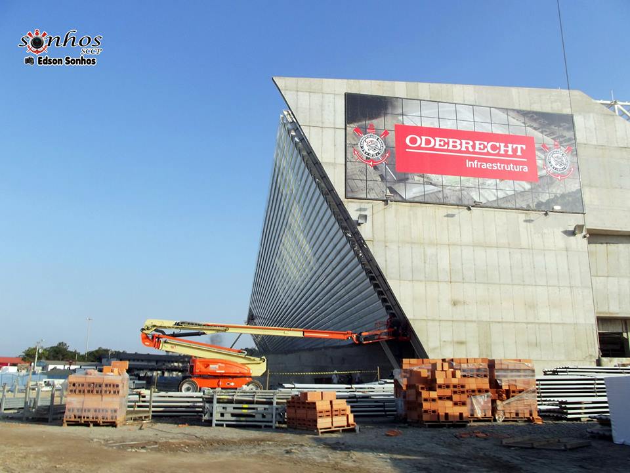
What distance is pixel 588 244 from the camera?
1250 inches

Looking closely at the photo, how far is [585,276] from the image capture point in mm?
30312

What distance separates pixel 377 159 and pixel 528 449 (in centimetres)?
1945

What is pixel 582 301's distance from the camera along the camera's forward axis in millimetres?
29828

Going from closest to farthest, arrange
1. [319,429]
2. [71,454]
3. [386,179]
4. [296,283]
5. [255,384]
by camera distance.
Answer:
[71,454], [319,429], [255,384], [386,179], [296,283]

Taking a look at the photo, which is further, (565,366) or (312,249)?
(312,249)

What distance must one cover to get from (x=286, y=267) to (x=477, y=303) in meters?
23.9

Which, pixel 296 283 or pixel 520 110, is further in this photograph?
pixel 296 283

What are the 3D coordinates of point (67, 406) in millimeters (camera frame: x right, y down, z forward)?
(-7780, 5362, 16375)

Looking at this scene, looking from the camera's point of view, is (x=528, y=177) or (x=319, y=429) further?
(x=528, y=177)

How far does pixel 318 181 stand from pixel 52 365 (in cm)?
6602

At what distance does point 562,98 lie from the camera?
3272 cm

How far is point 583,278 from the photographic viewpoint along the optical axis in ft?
99.3

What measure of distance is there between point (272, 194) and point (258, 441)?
3852 centimetres

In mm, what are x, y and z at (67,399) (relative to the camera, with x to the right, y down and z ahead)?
(-7815, 5124, 16406)

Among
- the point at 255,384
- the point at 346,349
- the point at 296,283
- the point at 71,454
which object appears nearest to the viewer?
the point at 71,454

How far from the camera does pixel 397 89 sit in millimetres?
31031

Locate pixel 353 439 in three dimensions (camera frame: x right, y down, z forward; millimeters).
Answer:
(1062, 5620, 14391)

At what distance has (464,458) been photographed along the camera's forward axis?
1144 centimetres

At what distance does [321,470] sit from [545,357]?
900 inches

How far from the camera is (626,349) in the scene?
32.1 metres

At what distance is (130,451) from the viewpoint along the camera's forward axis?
1158cm

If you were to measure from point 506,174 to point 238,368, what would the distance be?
19.0m
